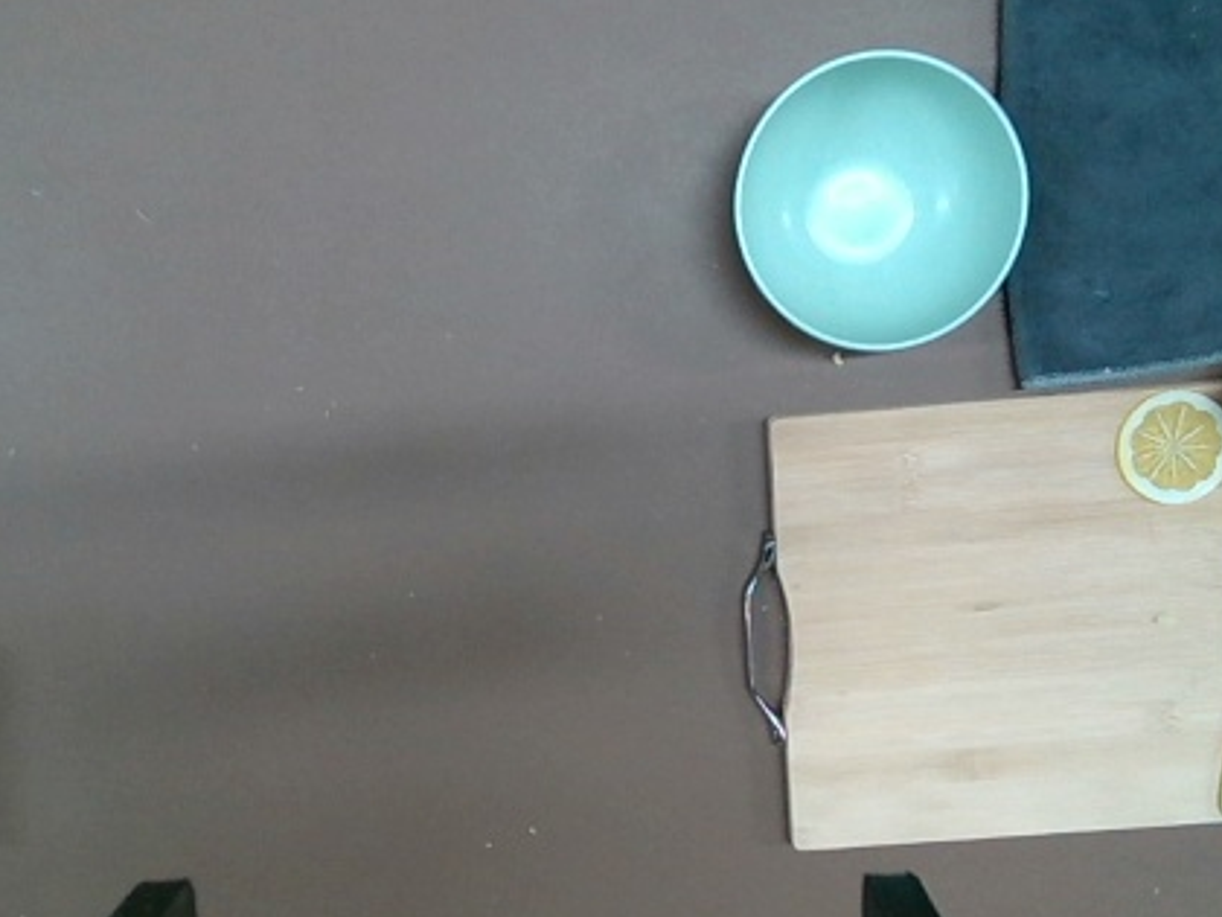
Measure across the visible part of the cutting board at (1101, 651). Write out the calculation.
Real size: about 23.8 cm
Opposite edges: (1084, 395), (1113, 831)
Size in the image = sqrt((1113 - 1084)^2 + (831 - 395)^2) = 437 px
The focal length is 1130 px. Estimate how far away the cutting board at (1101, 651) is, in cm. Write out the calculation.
Distance from the camera = focal length * real size / size in the image = 1130 * 23.8 / 437 = 61.5 cm
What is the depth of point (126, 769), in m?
0.618
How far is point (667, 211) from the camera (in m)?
0.563
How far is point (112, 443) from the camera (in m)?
0.587
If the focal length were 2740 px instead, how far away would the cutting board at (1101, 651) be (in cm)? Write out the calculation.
Distance from the camera = focal length * real size / size in the image = 2740 * 23.8 / 437 = 149.2 cm
